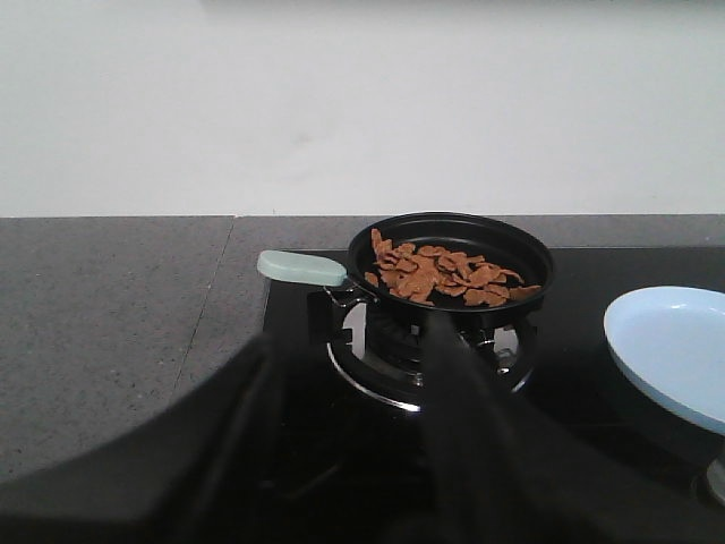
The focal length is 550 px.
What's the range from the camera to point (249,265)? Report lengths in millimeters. 609 mm
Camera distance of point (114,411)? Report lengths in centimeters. 41.5 cm
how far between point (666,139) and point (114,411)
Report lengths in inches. 26.9 in
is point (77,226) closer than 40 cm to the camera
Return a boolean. false
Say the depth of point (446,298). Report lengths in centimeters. 43.5 cm
